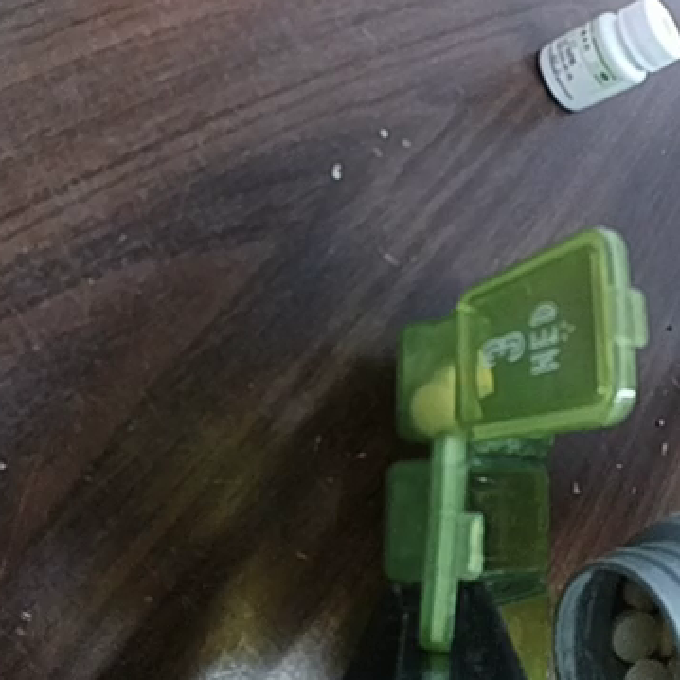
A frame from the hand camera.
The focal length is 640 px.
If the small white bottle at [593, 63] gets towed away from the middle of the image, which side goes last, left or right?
left
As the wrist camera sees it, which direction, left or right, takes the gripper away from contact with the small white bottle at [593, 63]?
left
